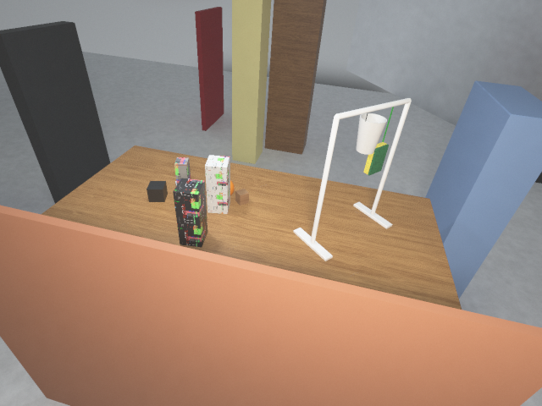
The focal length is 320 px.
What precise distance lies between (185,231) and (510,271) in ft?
6.95

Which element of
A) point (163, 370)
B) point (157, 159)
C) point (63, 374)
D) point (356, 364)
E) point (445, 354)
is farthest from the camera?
point (157, 159)

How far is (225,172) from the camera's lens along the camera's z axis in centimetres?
106.1

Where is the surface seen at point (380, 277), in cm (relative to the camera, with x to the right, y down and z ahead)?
(32.8, 22.2, 96.8)

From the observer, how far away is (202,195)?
95.6 cm

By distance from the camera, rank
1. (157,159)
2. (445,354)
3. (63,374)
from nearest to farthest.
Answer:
(445,354), (63,374), (157,159)

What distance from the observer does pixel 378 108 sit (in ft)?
2.88

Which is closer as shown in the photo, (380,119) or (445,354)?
(445,354)

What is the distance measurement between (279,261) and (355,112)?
48.1cm

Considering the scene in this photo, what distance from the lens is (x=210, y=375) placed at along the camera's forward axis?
851 millimetres

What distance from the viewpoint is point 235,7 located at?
2270mm

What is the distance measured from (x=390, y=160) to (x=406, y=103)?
19.1 cm

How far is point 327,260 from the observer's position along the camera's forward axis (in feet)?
3.30

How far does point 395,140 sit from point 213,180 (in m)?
0.60

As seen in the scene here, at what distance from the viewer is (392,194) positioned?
1.34 m

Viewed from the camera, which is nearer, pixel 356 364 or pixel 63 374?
pixel 356 364

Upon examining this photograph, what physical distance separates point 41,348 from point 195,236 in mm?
609

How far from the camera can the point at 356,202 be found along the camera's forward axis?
1.28 meters

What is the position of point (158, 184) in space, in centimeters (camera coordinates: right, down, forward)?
(-41.0, -6.7, 118.3)

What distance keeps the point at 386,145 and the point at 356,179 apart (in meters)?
1.93

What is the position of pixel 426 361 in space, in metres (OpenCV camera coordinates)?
(0.293, 0.300, 0.611)

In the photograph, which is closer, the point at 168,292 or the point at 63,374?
the point at 168,292

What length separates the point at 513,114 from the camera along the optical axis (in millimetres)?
1177
